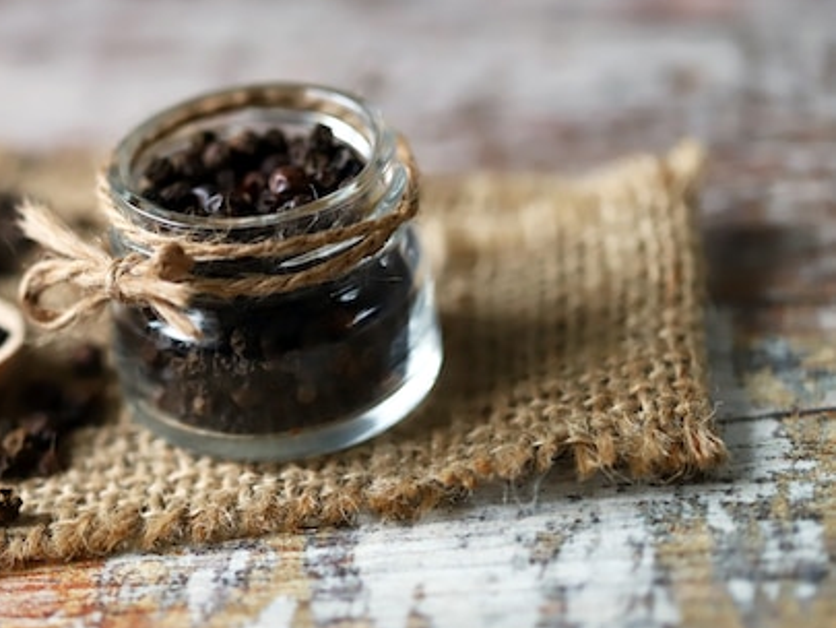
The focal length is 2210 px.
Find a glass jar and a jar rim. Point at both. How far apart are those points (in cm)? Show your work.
Glass jar: pixel (283, 335), depth ≈ 30.4 cm
Jar rim: pixel (242, 102), depth ≈ 33.4 cm
Offset across the image ≈ 3.5 cm
Depth offset = 33.4 - 30.4 = 3.0 cm
Distance = √(offset across the image² + depth offset²) = √(3.5² + 3.0²) = 4.6 cm
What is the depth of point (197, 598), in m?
0.296
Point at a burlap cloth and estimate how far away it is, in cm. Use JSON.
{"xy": [494, 405], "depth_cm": 31.8}
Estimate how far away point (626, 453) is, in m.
0.300
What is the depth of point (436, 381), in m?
0.326
